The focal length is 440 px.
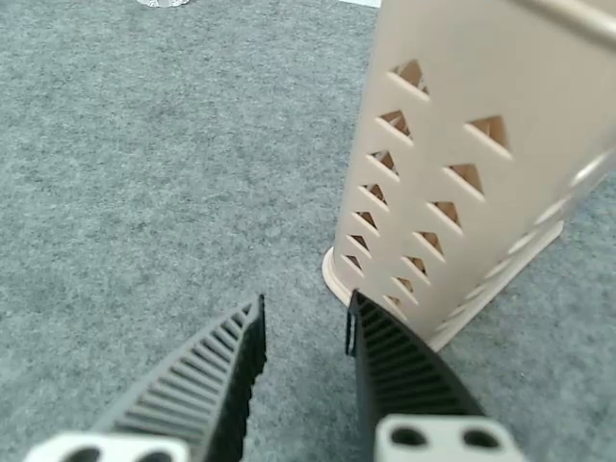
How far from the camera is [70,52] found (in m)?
0.265

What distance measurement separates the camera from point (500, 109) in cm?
8.6

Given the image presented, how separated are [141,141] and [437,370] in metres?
0.193

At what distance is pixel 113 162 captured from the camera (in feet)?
0.726

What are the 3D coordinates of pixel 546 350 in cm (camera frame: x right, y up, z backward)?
(10.9, -5.5, -19.3)

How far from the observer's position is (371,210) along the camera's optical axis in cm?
14.1

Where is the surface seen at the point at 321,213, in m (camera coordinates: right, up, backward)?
(0.012, 0.006, -0.219)

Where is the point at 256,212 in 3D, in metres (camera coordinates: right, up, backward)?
(-0.020, 0.007, -0.214)

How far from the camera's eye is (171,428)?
0.082m

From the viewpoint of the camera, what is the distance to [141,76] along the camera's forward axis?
10.22 inches

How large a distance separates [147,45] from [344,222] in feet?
0.644

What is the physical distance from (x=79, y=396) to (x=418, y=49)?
0.160 m

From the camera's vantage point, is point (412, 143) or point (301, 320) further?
point (301, 320)

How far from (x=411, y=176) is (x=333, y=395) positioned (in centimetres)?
9.7

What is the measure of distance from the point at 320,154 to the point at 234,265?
83 mm

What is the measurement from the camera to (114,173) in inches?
8.54

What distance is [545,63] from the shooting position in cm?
7.5

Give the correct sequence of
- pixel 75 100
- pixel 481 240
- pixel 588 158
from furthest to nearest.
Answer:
pixel 75 100
pixel 481 240
pixel 588 158

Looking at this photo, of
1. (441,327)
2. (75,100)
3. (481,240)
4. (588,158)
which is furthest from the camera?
(75,100)

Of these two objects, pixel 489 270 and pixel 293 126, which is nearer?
pixel 489 270

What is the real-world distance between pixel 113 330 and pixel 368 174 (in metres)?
0.118

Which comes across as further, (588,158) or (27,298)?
(27,298)

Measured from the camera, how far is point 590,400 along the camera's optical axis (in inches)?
7.27
